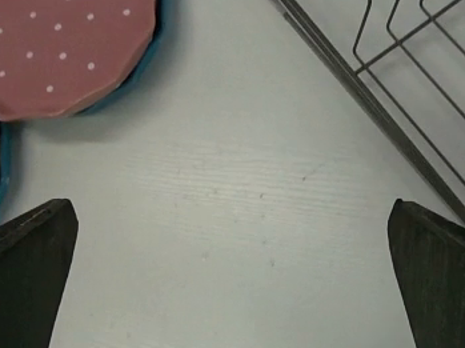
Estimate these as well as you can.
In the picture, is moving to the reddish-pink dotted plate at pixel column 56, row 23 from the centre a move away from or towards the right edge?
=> Away from
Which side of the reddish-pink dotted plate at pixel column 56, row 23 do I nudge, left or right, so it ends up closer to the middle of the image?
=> Left
